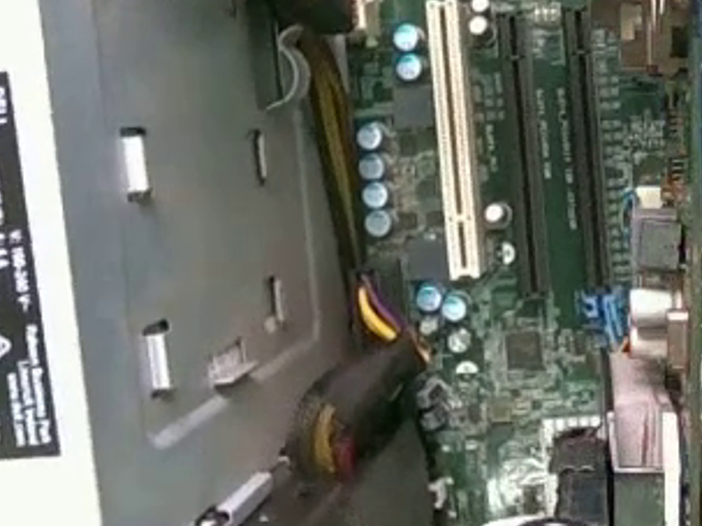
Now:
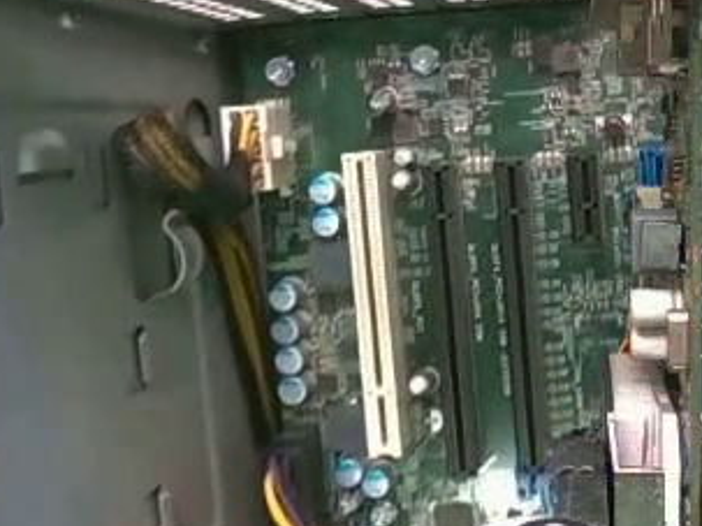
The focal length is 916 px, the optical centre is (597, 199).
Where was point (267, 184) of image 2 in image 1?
[361, 23]
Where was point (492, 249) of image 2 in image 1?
[558, 93]
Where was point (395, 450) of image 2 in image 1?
[473, 272]
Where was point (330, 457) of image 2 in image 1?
[410, 287]
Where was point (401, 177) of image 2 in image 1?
[479, 22]
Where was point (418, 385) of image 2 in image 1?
[494, 214]
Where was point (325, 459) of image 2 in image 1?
[406, 289]
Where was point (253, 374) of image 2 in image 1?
[342, 206]
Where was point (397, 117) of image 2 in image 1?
out of view
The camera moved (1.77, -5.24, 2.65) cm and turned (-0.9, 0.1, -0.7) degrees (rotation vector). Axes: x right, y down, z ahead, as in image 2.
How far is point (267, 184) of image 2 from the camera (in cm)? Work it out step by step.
Same point in image 1: (361, 23)
Lens distortion: small
Without the rotation = (361, 23) rotated by (0.9, -0.1, 0.7) degrees = (361, 5)
Shift in y = 5 − 184 = -179 px
Pixels from centre = 5 − 199 = -194 px
Depth = (focal length × move down − pixels from centre × move ahead) / shift = (916 × (-5.24) − (-194) × 2.65) / (-179) = (-4799.84 − (-514.1)) / (-179) = -4285.74 / (-179) = 23.9 cm
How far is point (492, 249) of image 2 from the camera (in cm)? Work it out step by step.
Same point in image 1: (558, 93)
Lens distortion: small
Without the rotation = (558, 93) rotated by (0.9, -0.1, 0.7) degrees = (558, 78)
Shift in y = 78 − 249 = -171 px
Pixels from centre = 78 − 199 = -121 px
Depth = (focal length × move down − pixels from centre × move ahead) / shift = (916 × (-5.24) − (-121) × 2.65) / (-171) = (-4799.84 − (-320.65)) / (-171) = -4479.19 / (-171) = 26.2 cm
